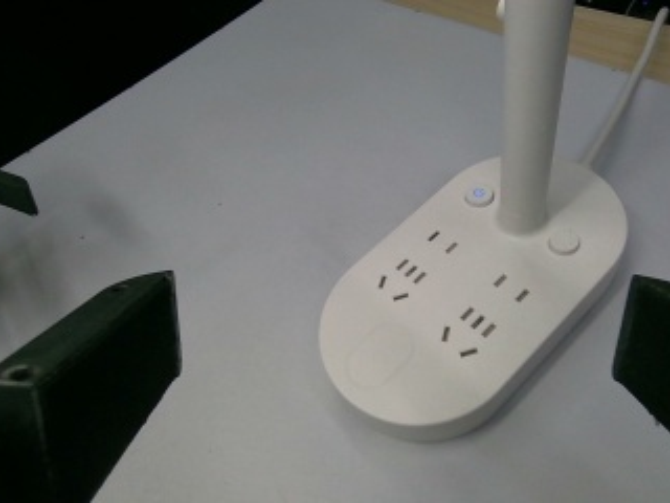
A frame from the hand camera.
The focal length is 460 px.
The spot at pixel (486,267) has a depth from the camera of 22.4 cm.
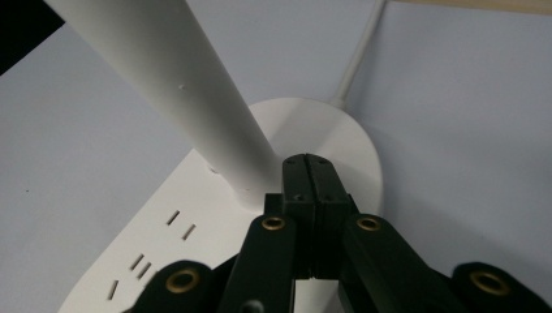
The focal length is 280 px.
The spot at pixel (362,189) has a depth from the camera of 11.1 cm.
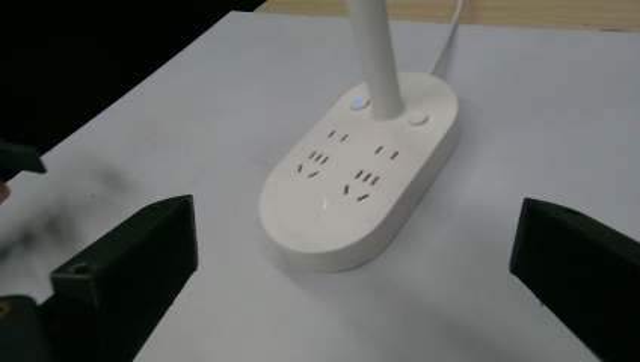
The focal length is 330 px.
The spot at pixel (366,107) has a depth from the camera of 26.0 cm.
